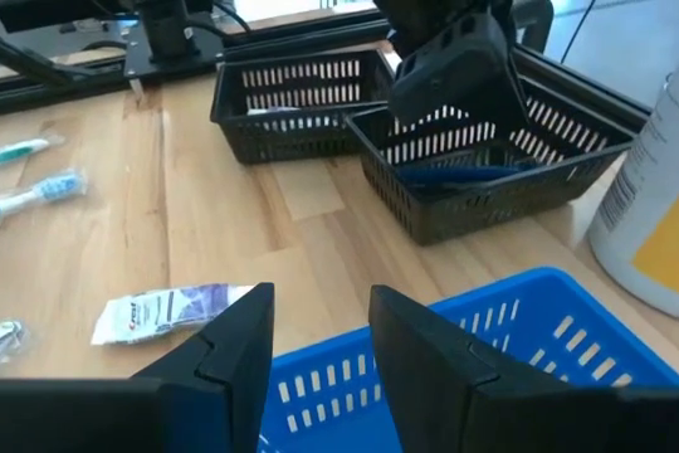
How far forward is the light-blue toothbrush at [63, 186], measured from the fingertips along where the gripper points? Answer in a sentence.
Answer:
Along the tool axis, the light-blue toothbrush at [63, 186] sits beyond the tool tip by 24.5 cm.
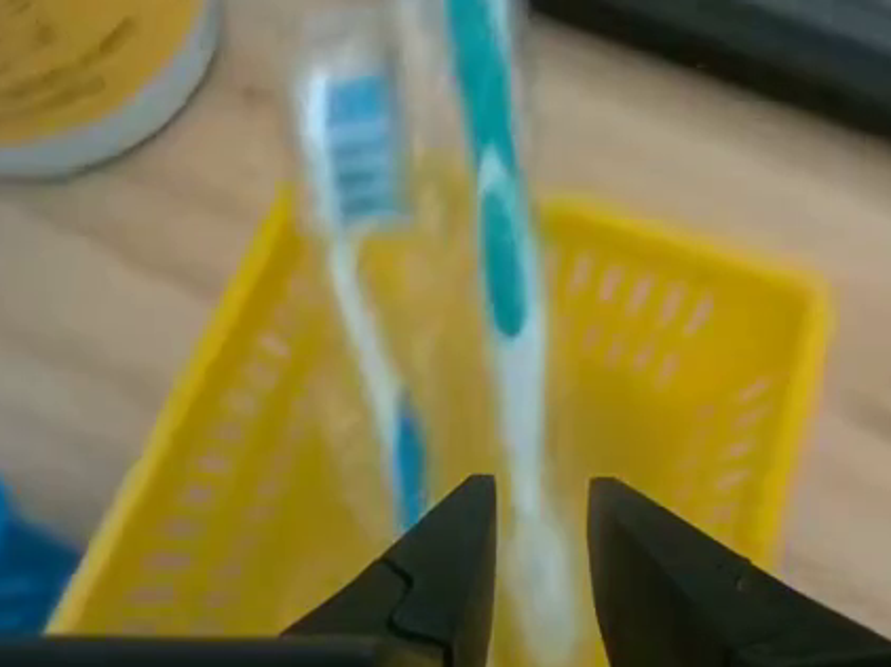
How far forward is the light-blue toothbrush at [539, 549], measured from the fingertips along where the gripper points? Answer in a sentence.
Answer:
Along the tool axis, the light-blue toothbrush at [539, 549] sits beyond the tool tip by 2.5 cm.
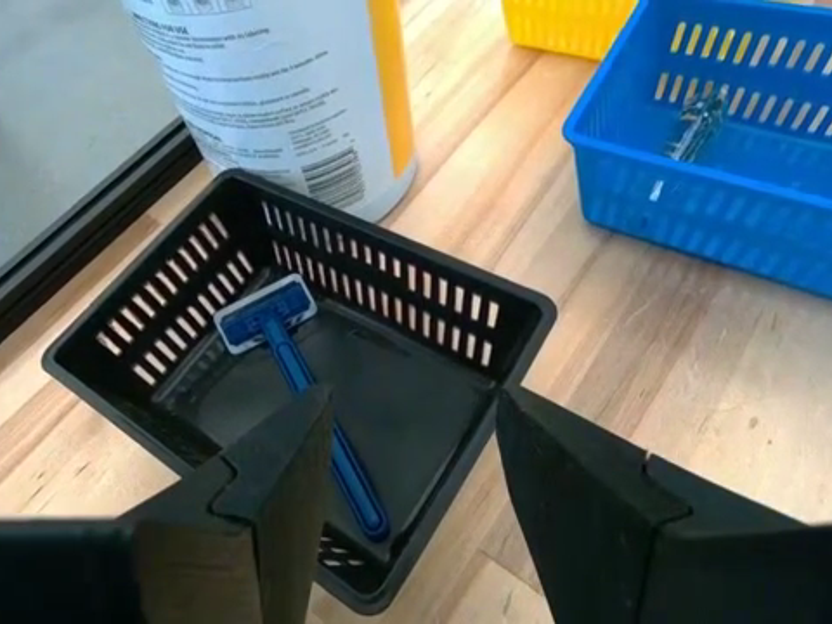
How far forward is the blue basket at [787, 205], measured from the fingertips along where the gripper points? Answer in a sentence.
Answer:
Along the tool axis, the blue basket at [787, 205] sits beyond the tool tip by 9.7 cm.
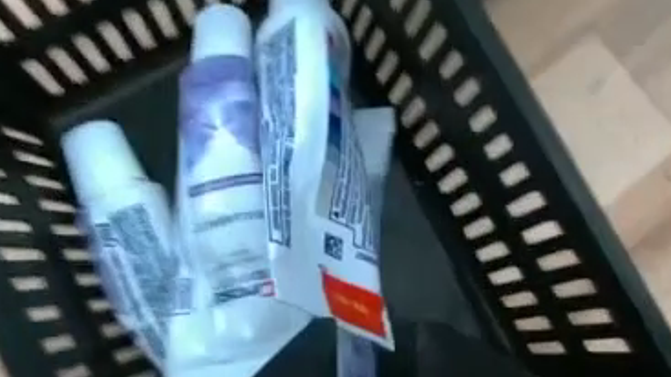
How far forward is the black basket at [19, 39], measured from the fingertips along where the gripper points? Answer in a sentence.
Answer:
Along the tool axis, the black basket at [19, 39] sits beyond the tool tip by 4.7 cm.
